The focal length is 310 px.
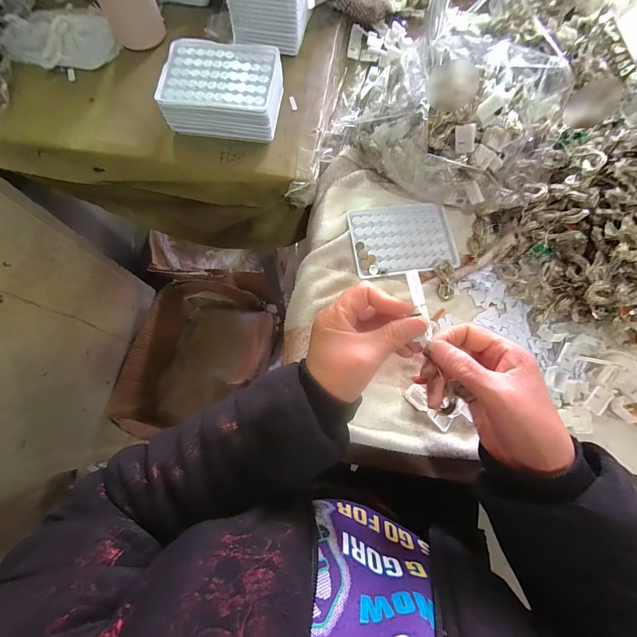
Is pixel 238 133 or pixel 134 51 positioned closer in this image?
pixel 238 133

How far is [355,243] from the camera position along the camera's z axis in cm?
37.8

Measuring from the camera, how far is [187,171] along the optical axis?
38.9 centimetres

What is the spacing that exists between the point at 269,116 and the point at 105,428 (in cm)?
78.1

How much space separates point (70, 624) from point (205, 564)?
64 millimetres

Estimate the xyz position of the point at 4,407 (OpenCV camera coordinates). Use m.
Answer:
(-0.502, 0.142, 0.494)

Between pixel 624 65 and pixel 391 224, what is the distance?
35.7 centimetres

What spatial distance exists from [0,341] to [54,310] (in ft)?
0.32

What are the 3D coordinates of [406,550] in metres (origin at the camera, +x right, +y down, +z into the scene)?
(0.075, 0.197, 0.263)

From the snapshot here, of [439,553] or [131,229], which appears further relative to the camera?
[131,229]

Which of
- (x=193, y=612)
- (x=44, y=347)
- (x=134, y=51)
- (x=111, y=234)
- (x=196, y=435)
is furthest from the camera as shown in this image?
(x=111, y=234)

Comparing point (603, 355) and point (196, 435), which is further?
point (603, 355)

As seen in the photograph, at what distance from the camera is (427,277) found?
0.38 meters

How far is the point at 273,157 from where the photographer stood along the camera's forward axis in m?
0.38

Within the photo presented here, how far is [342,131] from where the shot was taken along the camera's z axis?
44.7 cm

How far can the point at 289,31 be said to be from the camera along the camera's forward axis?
41.1cm

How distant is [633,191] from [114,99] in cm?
61.3

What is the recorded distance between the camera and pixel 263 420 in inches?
8.85

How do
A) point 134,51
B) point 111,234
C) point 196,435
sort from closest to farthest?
point 196,435 → point 134,51 → point 111,234

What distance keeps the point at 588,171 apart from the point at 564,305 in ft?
0.48

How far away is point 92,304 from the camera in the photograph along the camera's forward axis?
2.100 ft

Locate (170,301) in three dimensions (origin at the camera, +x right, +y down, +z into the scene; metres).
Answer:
(-0.406, -0.046, 0.845)

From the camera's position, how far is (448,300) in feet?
1.22
